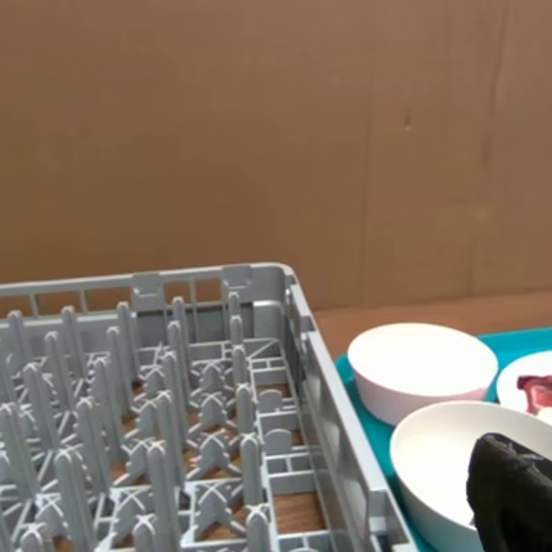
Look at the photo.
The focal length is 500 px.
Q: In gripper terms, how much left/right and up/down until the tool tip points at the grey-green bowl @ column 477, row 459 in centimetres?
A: right 4.7cm and down 0.0cm
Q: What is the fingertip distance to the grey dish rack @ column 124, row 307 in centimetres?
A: 39.3cm
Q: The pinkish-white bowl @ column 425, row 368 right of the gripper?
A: yes
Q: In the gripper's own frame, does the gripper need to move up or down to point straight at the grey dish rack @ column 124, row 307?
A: down
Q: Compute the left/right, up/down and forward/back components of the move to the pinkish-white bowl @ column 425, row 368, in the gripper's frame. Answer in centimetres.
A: right 16.9cm, down 19.1cm and forward 28.7cm
